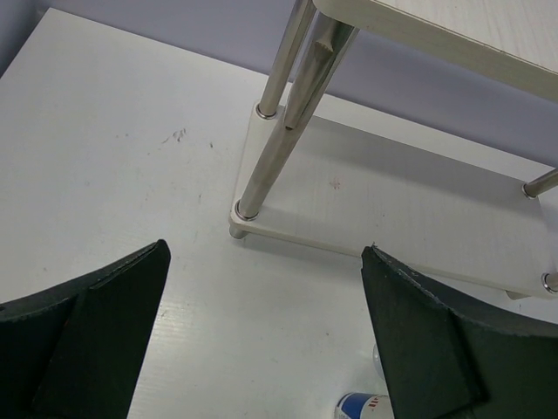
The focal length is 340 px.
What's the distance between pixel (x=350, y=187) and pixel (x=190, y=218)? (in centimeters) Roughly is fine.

22 cm.

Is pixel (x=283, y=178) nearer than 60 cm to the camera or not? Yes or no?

Yes.

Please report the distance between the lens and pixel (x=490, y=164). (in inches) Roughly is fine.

26 in.

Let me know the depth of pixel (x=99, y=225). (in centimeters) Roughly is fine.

42 cm.

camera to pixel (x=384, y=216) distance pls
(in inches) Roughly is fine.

18 in.

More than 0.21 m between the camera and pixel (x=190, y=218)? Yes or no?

Yes.

